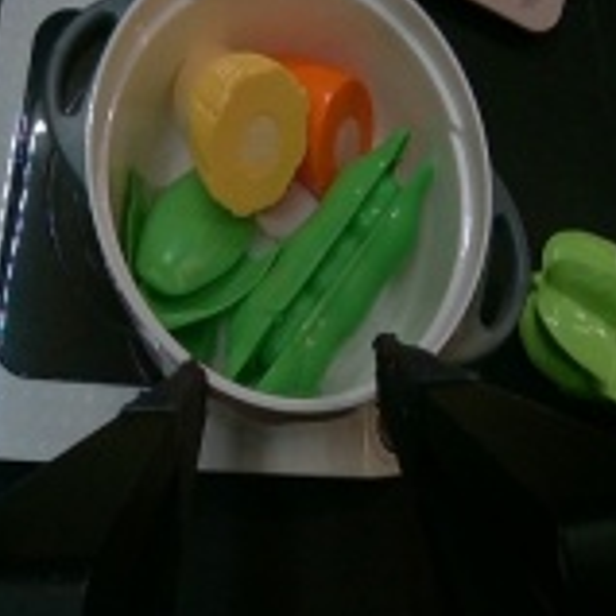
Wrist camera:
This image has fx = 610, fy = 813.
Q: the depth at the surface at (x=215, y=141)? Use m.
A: 0.191
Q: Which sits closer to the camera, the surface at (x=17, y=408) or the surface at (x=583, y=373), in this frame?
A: surface at (x=17, y=408)
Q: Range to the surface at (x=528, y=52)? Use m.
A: 0.338
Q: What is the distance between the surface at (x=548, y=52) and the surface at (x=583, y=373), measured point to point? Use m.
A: 0.163
